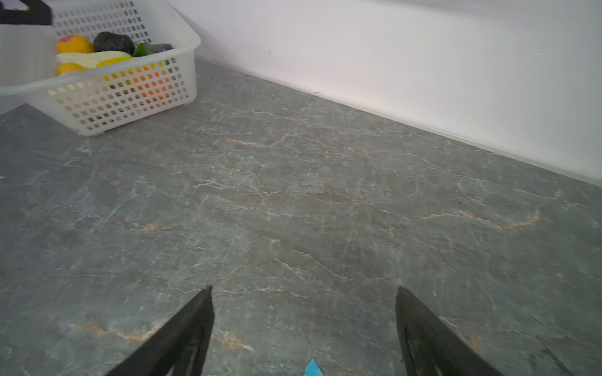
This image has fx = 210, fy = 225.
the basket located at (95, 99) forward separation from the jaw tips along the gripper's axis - 0.282 m.
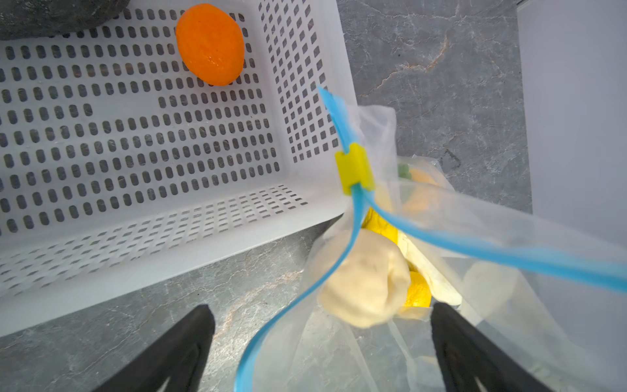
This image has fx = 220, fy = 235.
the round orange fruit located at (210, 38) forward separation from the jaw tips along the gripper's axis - 0.166 m.
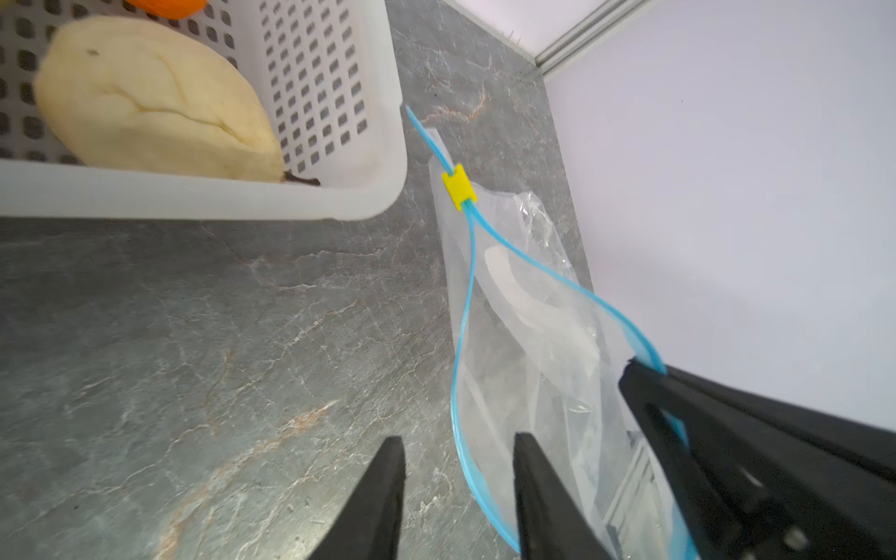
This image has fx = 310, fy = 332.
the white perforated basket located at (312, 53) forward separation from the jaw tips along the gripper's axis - 0.158 m.
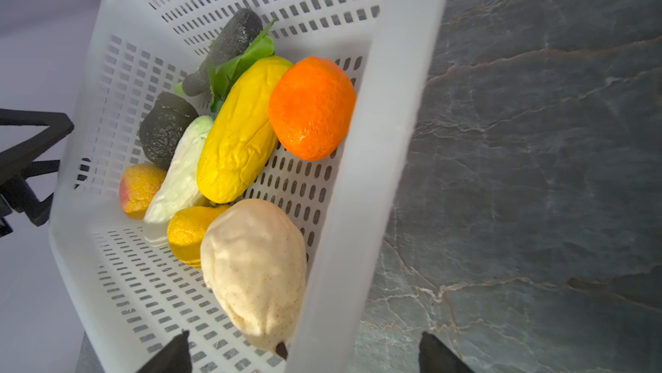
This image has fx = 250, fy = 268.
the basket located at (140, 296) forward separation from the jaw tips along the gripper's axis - 0.071 m.
